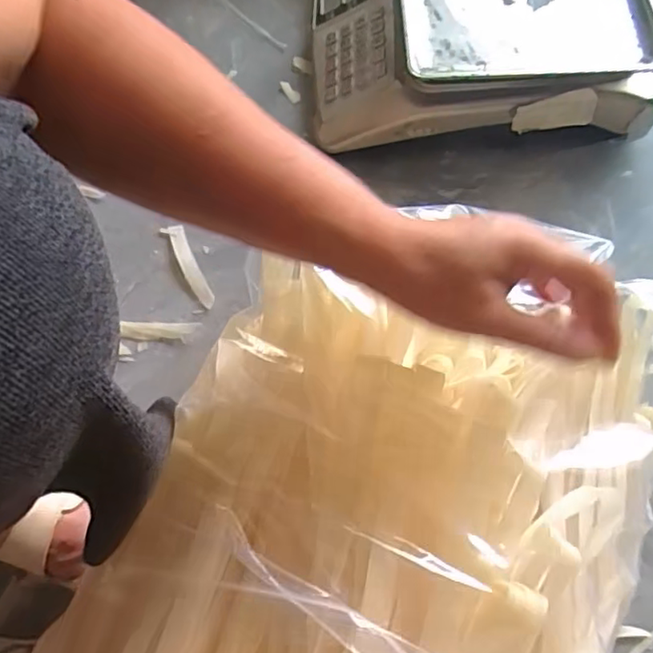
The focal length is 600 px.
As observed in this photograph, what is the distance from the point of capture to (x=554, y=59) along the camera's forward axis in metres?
0.548

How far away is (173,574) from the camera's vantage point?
1.014ft

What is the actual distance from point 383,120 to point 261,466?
392 millimetres

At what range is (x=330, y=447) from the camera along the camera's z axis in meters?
0.320

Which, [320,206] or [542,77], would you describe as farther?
[542,77]

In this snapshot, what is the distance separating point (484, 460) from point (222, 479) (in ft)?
0.449

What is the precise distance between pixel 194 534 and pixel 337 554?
73 mm

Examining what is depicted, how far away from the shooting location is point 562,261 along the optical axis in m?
0.281

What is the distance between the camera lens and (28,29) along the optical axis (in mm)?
251

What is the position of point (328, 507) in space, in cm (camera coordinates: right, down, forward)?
(0.1, 9.0, 31.0)

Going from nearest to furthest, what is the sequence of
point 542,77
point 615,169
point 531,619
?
point 531,619
point 542,77
point 615,169

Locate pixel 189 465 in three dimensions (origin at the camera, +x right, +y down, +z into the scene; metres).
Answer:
(-0.074, 0.076, 0.341)

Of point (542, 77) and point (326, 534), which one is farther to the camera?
point (542, 77)

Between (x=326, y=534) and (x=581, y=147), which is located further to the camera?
(x=581, y=147)

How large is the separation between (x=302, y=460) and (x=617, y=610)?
0.236m

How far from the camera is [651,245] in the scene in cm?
54.8

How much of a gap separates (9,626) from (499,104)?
0.604 metres

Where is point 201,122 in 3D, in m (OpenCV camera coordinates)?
(-0.059, -0.096, 0.283)

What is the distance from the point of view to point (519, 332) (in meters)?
0.284

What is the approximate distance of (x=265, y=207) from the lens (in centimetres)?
29.6

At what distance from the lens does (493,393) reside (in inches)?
13.70

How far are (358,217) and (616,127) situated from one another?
425mm

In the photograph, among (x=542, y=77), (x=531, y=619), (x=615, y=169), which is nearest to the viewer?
(x=531, y=619)
